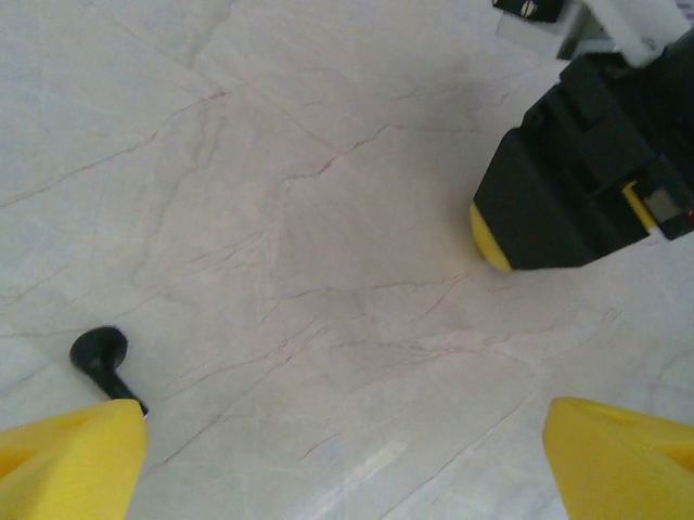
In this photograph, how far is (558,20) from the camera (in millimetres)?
170

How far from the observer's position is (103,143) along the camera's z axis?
155mm

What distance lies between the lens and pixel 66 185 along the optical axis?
5.78 inches

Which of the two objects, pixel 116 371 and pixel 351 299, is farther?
pixel 351 299

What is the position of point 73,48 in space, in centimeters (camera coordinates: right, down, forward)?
(-10.1, -8.1, 15.9)

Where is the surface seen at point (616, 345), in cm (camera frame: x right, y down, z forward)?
(16.6, 5.0, 25.4)

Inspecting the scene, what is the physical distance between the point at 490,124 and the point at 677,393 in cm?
20.9

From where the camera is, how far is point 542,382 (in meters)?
0.221

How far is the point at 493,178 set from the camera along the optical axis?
0.179 metres

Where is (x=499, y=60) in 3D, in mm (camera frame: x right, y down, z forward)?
(102, -130, 271)

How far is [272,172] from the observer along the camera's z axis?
0.598ft

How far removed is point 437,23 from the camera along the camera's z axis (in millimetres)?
253

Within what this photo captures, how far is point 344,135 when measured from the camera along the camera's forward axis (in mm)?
203

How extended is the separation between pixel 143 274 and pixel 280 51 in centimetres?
12.2

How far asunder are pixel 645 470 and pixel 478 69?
0.814ft

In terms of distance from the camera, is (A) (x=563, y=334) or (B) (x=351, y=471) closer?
(B) (x=351, y=471)

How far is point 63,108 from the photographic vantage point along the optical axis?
0.152m

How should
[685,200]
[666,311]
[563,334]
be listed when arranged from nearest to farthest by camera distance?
[685,200], [563,334], [666,311]

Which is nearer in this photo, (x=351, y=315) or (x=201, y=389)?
(x=201, y=389)

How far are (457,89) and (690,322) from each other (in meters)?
0.233

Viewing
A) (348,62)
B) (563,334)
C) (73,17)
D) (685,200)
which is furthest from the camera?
(563,334)

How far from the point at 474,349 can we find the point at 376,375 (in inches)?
2.22

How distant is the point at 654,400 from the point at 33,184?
33.6cm
